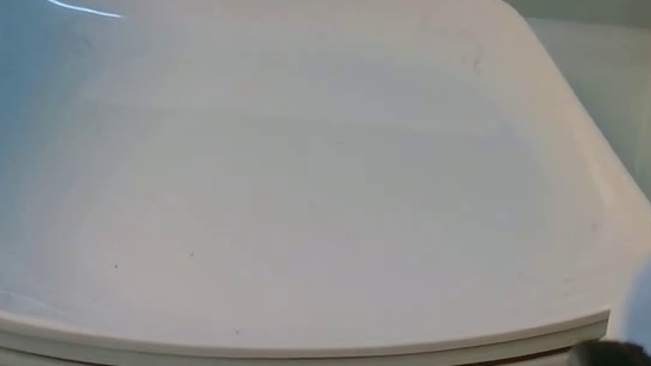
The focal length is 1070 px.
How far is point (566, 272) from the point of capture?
1.096 ft

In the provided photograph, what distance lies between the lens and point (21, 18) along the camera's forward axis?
44.5 centimetres

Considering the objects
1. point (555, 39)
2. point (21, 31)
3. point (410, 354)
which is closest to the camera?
point (410, 354)

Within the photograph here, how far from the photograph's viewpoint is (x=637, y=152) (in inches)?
19.00

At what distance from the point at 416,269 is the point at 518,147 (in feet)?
0.286

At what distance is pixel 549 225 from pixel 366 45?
0.473 ft

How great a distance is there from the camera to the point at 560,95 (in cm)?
42.0

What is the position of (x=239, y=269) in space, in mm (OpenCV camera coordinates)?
(-27, 27, 334)

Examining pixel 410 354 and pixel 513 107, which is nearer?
pixel 410 354

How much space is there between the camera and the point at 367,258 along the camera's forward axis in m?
0.343

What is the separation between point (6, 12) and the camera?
445 mm

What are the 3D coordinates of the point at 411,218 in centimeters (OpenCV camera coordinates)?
(2.9, 1.2, 36.4)

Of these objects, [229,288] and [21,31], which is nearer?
[229,288]

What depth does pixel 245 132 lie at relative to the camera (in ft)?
1.320

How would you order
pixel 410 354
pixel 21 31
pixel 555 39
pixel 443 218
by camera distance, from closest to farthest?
pixel 410 354
pixel 443 218
pixel 21 31
pixel 555 39

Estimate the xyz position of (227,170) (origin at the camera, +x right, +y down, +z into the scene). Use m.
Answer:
(-0.035, -0.004, 0.380)

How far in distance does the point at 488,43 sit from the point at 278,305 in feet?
0.632

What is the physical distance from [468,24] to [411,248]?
0.162 metres

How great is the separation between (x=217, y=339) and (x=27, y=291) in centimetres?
5.8

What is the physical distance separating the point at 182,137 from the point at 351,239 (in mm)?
84

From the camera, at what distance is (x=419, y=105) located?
0.428m

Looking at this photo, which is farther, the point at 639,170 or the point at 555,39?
the point at 555,39

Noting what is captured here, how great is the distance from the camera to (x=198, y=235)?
34.7 centimetres
